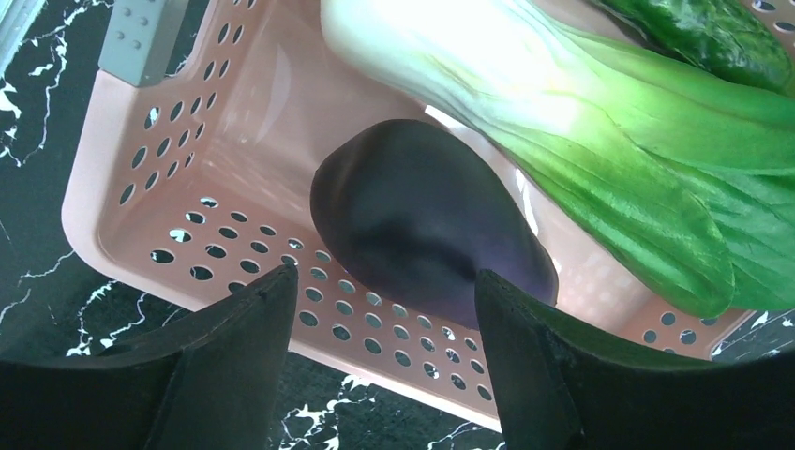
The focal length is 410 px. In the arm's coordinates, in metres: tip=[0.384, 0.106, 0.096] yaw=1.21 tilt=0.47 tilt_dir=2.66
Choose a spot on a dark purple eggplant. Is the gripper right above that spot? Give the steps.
Dark purple eggplant: pixel (422, 220)
Spot straight below the gripper: (382, 267)
Error right in the image ≈ 0.014 m
Error up in the image ≈ 0.018 m
Image right, in the arm's axes = (cos(yaw), sin(yaw)) = (cos(1.21), sin(1.21)) = (0.353, 0.936)
Image up, in the arm's axes = (-sin(yaw), cos(yaw)) = (-0.936, 0.353)
Move = error right × image right + error up × image up = 0.014 × (0.353, 0.936) + 0.018 × (-0.936, 0.353) = (-0.012, 0.019) m
Target = tip + move = (0.384, 0.106) + (-0.012, 0.019) = (0.372, 0.125) m
Distance to move = √((-0.012)² + 0.019²) = 0.022 m
Lined up (within 0.02 m)? 0.022 ≥ 0.02, so no
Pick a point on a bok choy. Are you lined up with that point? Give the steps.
Bok choy: pixel (599, 142)
Spot straight below the gripper: (382, 267)
Error right in the image ≈ 0.080 m
Error up in the image ≈ 0.046 m
Image right, in the arm's axes = (cos(yaw), sin(yaw)) = (cos(1.21), sin(1.21)) = (0.353, 0.936)
Image up, in the arm's axes = (-sin(yaw), cos(yaw)) = (-0.936, 0.353)
Move = error right × image right + error up × image up = 0.080 × (0.353, 0.936) + 0.046 × (-0.936, 0.353) = (-0.015, 0.091) m
Target = tip + move = (0.384, 0.106) + (-0.015, 0.091) = (0.369, 0.197) m
Distance to move = √((-0.015)² + 0.091²) = 0.092 m
Lined up (within 0.02 m)? 0.092 ≥ 0.02, so no
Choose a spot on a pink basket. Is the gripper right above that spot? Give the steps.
Pink basket: pixel (122, 178)
Spot straight below the gripper: (382, 267)
Error right in the image ≈ -0.084 m
Error up in the image ≈ 0.039 m
Image right, in the arm's axes = (cos(yaw), sin(yaw)) = (cos(1.21), sin(1.21)) = (0.353, 0.936)
Image up, in the arm's axes = (-sin(yaw), cos(yaw)) = (-0.936, 0.353)
Move = error right × image right + error up × image up = -0.084 × (0.353, 0.936) + 0.039 × (-0.936, 0.353) = (-0.066, -0.065) m
Target = tip + move = (0.384, 0.106) + (-0.066, -0.065) = (0.318, 0.041) m
Distance to move = √((-0.066)² + (-0.065)²) = 0.093 m
Lined up (within 0.02 m)? 0.093 ≥ 0.02, so no
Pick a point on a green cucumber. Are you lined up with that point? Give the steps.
Green cucumber: pixel (712, 33)
Spot straight below the gripper: (382, 267)
Error right in the image ≈ 0.134 m
Error up in the image ≈ 0.084 m
Image right, in the arm's axes = (cos(yaw), sin(yaw)) = (cos(1.21), sin(1.21)) = (0.353, 0.936)
Image up, in the arm's axes = (-sin(yaw), cos(yaw)) = (-0.936, 0.353)
Move = error right × image right + error up × image up = 0.134 × (0.353, 0.936) + 0.084 × (-0.936, 0.353) = (-0.031, 0.155) m
Target = tip + move = (0.384, 0.106) + (-0.031, 0.155) = (0.353, 0.261) m
Distance to move = √((-0.031)² + 0.155²) = 0.158 m
Lined up (within 0.02 m)? 0.158 ≥ 0.02, so no
